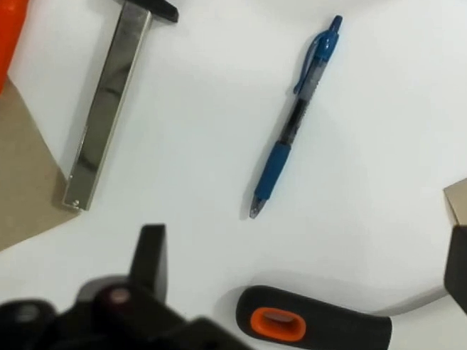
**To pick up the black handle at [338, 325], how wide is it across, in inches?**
Around 1.3 in, I'd say.

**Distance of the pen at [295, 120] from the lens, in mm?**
328 mm.

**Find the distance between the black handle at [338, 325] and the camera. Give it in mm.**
Roughly 343 mm.

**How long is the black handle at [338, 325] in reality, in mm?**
I'd guess 103 mm.

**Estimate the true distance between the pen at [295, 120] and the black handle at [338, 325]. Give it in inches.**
Around 5.4 in, point to point.

